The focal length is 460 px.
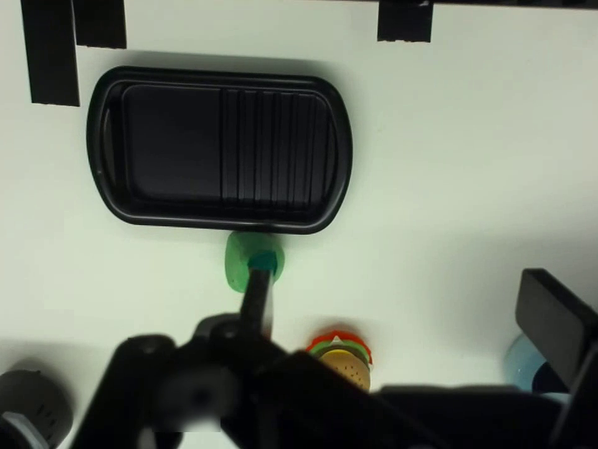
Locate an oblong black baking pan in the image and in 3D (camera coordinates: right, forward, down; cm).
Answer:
(172,140), at (-12.8, 46.8, -8.5)

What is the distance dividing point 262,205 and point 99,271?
0.204 metres

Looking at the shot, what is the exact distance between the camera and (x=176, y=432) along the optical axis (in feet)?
0.371

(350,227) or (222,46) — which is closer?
(222,46)

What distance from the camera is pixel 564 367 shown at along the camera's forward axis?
0.132m

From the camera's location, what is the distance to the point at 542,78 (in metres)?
0.431

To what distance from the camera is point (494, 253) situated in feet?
1.584

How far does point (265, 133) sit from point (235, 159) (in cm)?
4.1

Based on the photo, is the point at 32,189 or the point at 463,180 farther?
the point at 32,189

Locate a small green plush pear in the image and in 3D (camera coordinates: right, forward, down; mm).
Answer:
[244,259], at (-51, 427, 32)

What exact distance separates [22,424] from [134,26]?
43.1cm

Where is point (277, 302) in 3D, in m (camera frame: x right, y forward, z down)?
(-0.024, 0.516, 0.088)

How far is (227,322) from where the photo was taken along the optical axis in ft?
0.384

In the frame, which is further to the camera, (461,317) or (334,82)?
(461,317)

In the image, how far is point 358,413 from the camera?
8.1 cm

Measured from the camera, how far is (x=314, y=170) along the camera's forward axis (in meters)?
0.466

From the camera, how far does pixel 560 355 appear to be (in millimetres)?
132

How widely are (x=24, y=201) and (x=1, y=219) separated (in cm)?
3.7

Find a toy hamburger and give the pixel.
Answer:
(349,368)

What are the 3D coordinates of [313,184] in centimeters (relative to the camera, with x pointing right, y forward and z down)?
(1.5, 47.0, -4.1)
